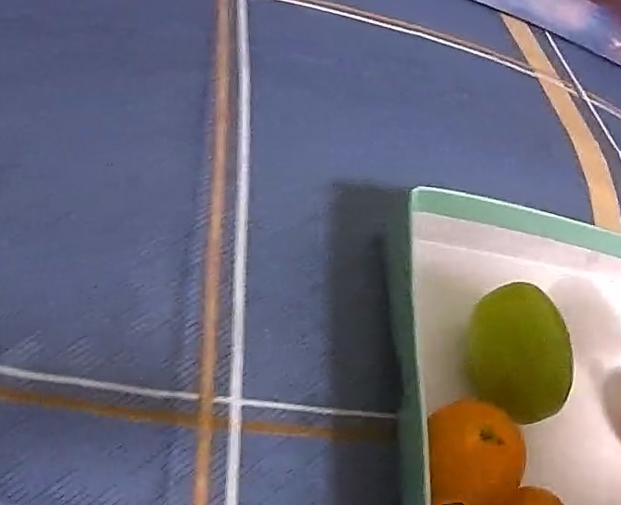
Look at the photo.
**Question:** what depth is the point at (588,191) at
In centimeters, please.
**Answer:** 29.4 centimeters

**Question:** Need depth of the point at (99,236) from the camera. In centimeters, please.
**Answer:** 19.3 centimeters

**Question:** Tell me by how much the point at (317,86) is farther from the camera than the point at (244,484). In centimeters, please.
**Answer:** 9.9 centimeters

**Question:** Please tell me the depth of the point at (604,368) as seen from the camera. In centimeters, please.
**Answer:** 24.1 centimeters

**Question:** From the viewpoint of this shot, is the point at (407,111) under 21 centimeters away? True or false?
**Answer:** false

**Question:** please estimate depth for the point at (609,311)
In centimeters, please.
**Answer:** 26.1 centimeters

